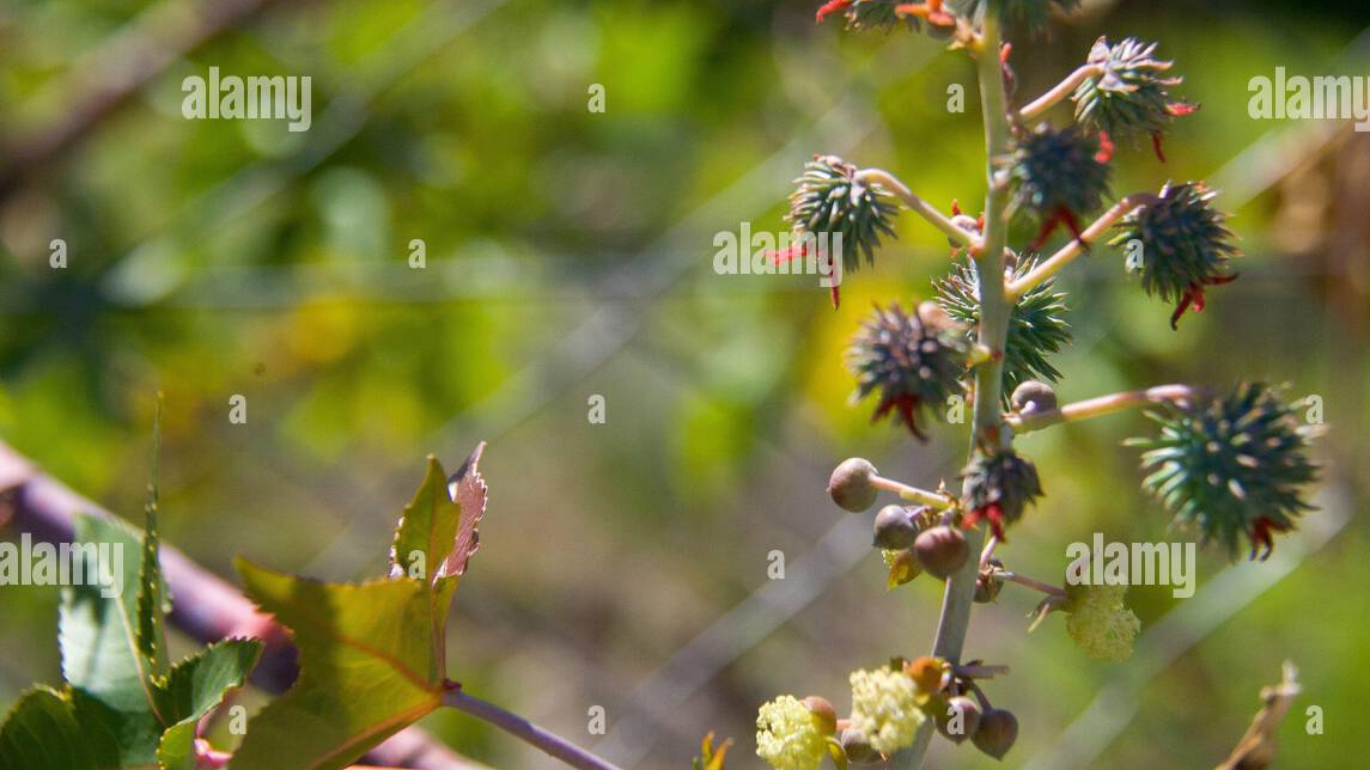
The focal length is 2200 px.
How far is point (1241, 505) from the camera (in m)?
0.26
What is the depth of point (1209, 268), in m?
0.27
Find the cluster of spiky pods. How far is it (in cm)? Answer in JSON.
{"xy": [1006, 288], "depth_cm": 26.8}
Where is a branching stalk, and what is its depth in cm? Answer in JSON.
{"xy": [981, 376], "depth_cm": 26.6}
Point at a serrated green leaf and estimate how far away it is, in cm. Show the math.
Pixel: (153, 573)
Edges: (153, 673), (159, 396)
Span in the image = √((159 − 153)² + (673 − 396)²) = 277 px
Real span ≈ 3.9 cm
Depth = focal length × real span ÷ span in the image = 2200 × 3.9 ÷ 277 = 31.0 cm
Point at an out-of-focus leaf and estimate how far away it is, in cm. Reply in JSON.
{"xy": [366, 637], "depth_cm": 28.7}
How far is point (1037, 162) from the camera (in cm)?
25.3
